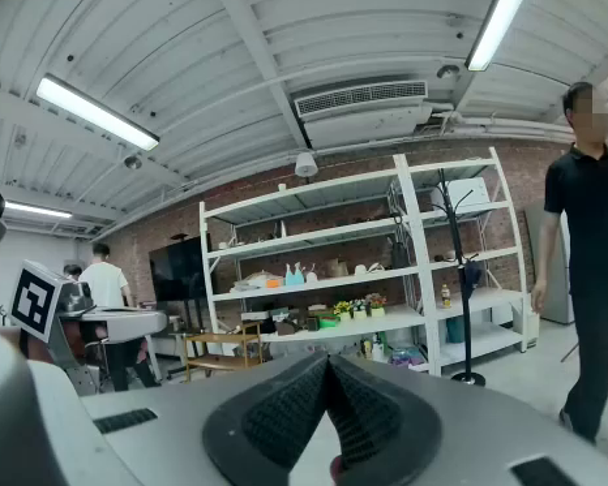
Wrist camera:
Between the point at (349, 331) and the point at (463, 227), the one more in the foreground is the point at (349, 331).
The camera is separated from the point at (320, 78) by 1.67 m.
From the lens, the point at (483, 326) is about 1.57 m away.
In camera coordinates, the point at (392, 166) has a depth of 2.19 m.
A straight line from the point at (463, 227) to the point at (320, 78) would be 2.26 m long.
The vector from the point at (308, 343) to the point at (349, 331) has a length of 0.91 m.
The scene depth at the point at (308, 343) is 2.20 m.
The camera is separated from the point at (262, 213) by 2.29 m.
